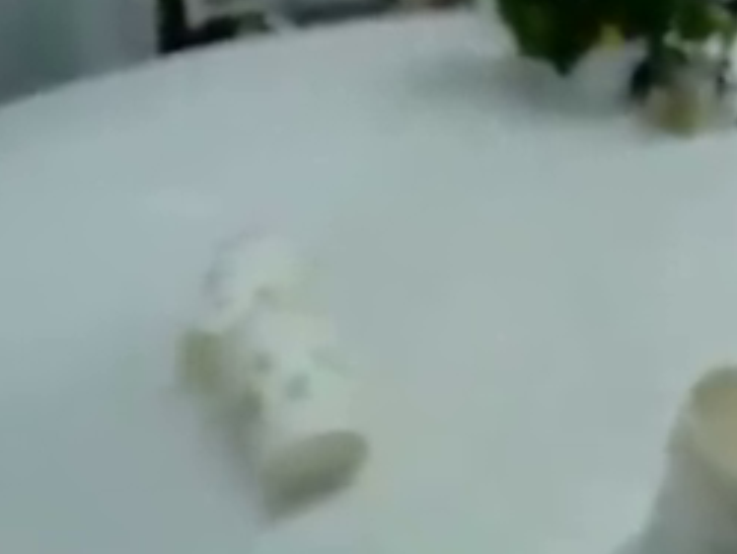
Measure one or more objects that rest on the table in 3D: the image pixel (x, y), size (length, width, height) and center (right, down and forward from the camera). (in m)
1. white paper cup: [279, 368], [0.114, 0.066, 0.062], [-0.049, 0.065, 0.336] m

